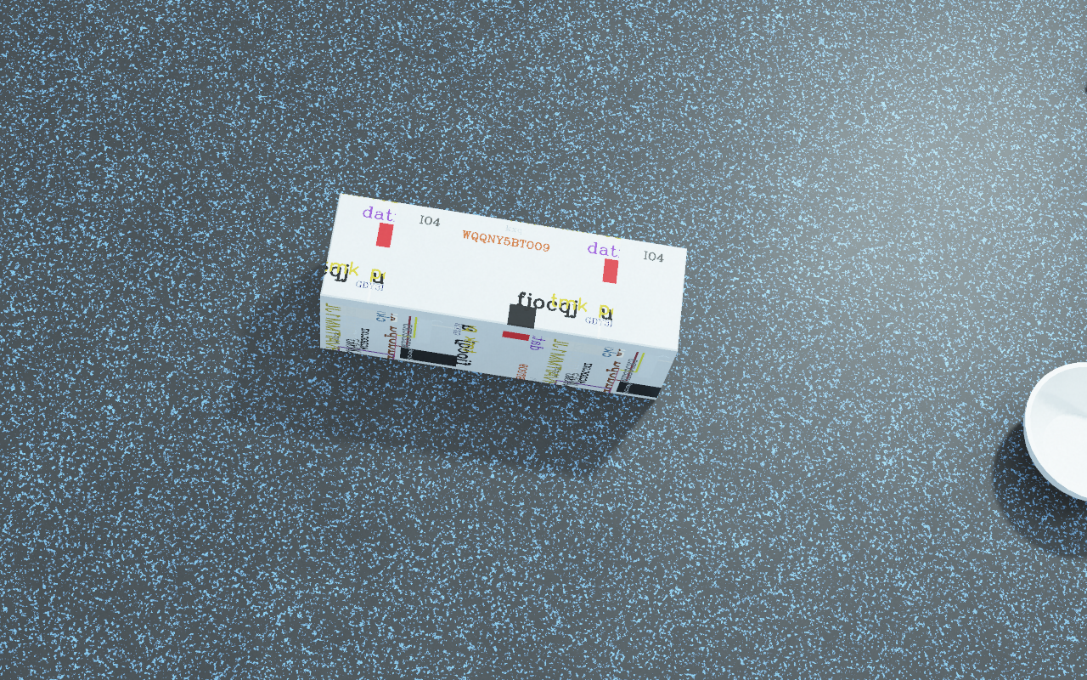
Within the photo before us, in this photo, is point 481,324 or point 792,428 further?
point 792,428

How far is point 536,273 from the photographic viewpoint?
0.976 m

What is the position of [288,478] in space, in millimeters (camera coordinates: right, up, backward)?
(-144, -78, -983)

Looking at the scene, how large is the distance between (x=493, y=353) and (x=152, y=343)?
0.651 ft

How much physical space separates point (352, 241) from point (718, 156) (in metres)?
0.263

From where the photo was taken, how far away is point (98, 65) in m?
1.082

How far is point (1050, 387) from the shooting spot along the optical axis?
1040mm

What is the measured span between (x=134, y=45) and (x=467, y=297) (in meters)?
0.296

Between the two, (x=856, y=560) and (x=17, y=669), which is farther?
(x=856, y=560)

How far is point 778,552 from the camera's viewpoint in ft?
3.276

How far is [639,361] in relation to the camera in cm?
98.4

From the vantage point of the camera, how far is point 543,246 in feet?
3.228

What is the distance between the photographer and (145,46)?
1092 mm

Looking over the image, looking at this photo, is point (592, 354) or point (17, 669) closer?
point (17, 669)

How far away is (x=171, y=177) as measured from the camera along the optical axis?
1055mm

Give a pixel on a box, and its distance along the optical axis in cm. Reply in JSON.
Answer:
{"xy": [501, 297], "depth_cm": 96.7}

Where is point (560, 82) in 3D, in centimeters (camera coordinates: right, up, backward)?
(1.1, 16.5, -111.6)

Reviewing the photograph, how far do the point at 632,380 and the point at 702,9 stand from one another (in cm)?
28.8
